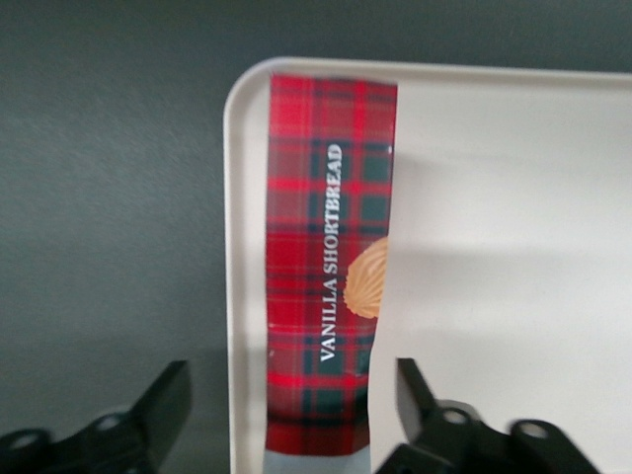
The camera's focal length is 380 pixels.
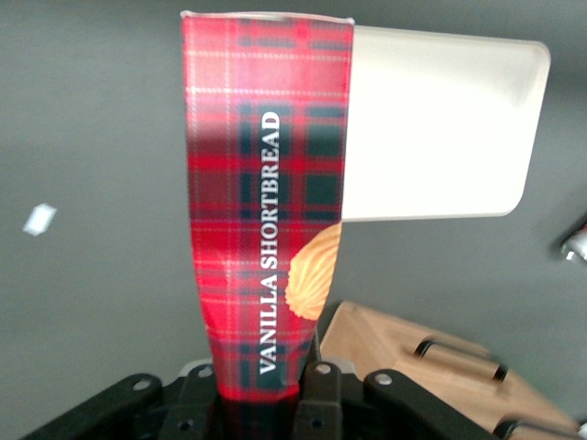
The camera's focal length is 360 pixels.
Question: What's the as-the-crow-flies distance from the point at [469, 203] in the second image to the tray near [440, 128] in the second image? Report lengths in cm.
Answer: 14.0 cm

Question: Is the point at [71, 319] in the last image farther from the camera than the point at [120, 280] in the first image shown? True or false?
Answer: true

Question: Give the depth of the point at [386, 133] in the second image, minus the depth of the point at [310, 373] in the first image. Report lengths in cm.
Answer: 40.1 cm

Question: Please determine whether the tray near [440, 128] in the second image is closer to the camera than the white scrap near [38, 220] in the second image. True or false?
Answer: false

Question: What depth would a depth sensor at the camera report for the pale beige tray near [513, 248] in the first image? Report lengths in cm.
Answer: 23.8 cm

